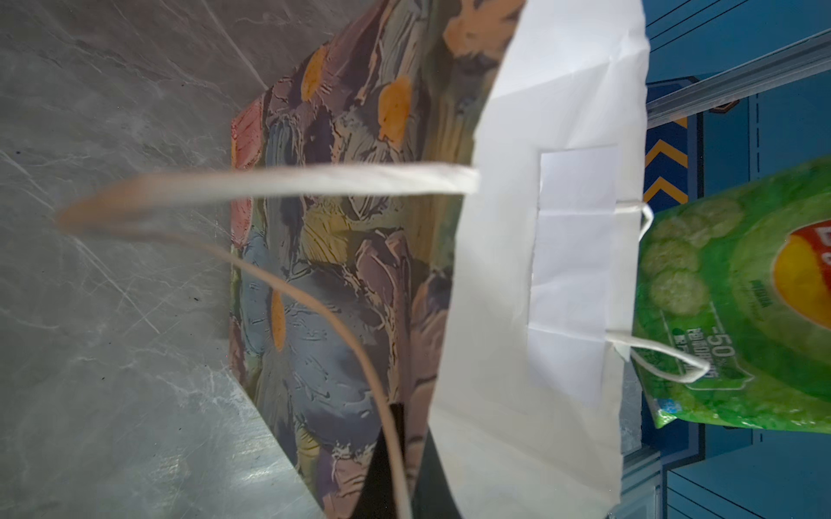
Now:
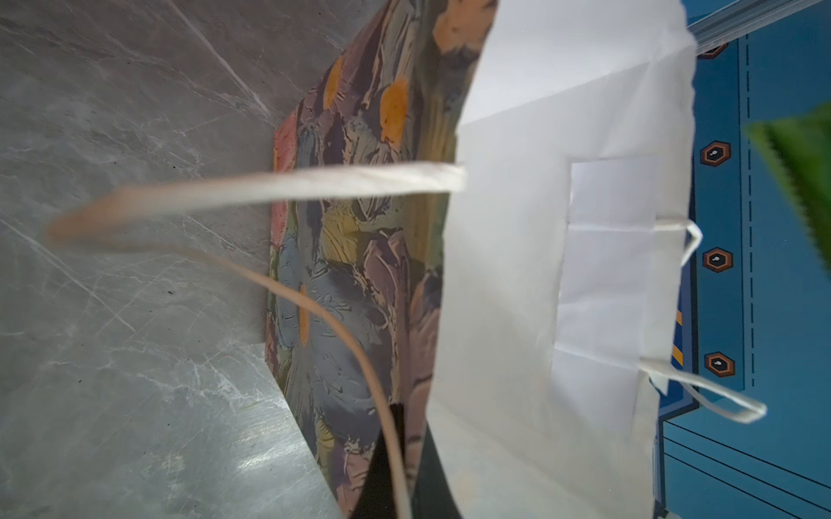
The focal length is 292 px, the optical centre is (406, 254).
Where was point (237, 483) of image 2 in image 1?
[239, 495]
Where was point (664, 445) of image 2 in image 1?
[667, 496]
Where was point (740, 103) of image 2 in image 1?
[750, 157]
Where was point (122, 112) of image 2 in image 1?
[172, 128]
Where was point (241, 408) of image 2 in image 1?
[250, 418]
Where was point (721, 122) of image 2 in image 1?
[731, 173]
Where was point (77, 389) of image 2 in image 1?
[99, 386]
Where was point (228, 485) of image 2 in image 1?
[229, 497]
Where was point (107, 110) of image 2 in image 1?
[159, 125]
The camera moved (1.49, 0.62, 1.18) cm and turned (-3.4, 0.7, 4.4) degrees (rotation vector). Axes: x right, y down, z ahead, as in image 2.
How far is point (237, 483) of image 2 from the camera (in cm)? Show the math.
In image 1: (239, 495)
Lens distortion: small, but non-square pixels can throw off triangulation
Depth: about 29.4 cm
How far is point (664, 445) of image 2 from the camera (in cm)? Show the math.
In image 1: (667, 496)
Lens distortion: small, but non-square pixels can throw off triangulation
Depth: about 67.6 cm
